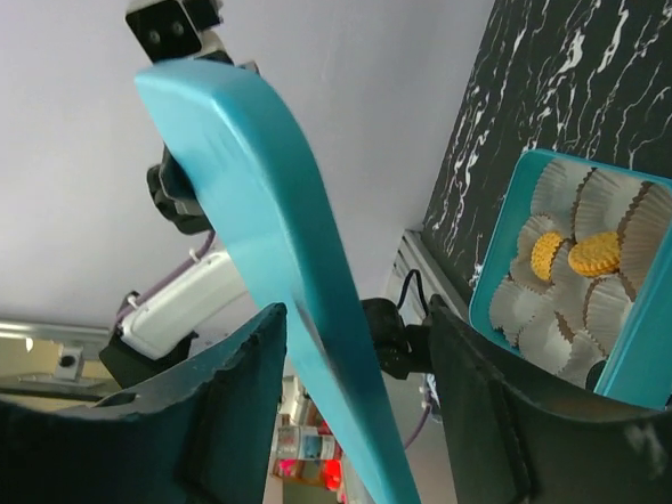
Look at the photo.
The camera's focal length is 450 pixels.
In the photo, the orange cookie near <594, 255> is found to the right of the gripper.
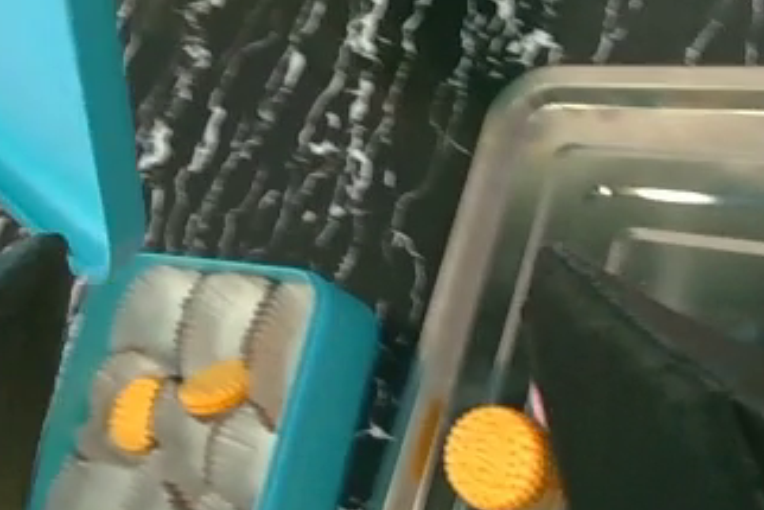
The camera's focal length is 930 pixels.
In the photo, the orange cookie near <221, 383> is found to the left of the gripper.
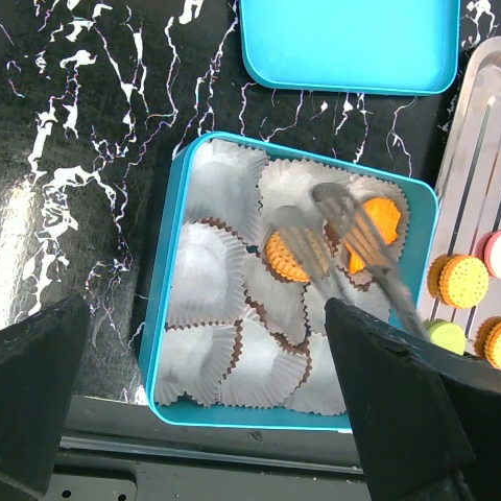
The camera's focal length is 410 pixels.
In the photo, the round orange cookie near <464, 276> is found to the right of the gripper.
